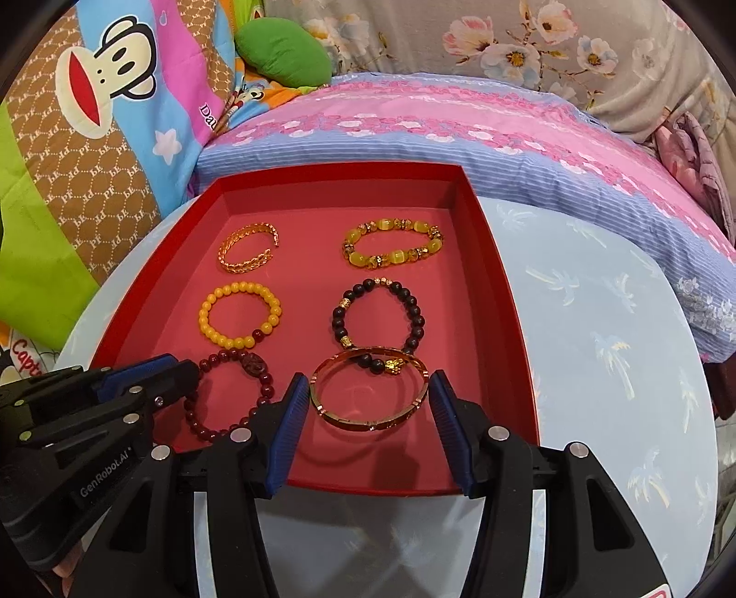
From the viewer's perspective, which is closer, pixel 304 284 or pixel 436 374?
pixel 436 374

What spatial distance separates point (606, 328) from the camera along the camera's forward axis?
0.161 m

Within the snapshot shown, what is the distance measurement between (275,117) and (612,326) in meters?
0.619

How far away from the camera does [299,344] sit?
0.173 meters

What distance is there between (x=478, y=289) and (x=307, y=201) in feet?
0.606

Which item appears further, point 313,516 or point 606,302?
point 606,302

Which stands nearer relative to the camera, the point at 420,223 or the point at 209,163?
the point at 420,223

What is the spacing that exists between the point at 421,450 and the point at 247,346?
121 millimetres

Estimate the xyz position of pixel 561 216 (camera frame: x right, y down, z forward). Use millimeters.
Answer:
(215, -104, 254)

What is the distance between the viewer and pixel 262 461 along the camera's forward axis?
69 mm

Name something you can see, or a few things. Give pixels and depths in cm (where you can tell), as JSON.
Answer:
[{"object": "thin gold bangle", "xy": [368, 396]}, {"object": "gold cuff", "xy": [249, 255], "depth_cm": 23.1}, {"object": "dark red bead bracelet", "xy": [230, 396]}, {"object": "round pale blue table", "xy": [598, 345], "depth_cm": 15.3}, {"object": "yellow cat-eye bead bracelet", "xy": [391, 251]}, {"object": "red tray", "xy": [511, 322], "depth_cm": 12.0}]

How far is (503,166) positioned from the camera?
0.281m

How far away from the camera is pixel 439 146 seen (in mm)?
297

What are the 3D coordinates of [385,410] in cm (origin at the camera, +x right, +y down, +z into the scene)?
(0.8, 5.3, 14.3)

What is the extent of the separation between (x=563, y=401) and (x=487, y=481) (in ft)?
0.362

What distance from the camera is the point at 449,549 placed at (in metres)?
0.095

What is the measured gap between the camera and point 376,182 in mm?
247

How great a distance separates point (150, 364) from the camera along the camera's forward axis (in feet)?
0.405
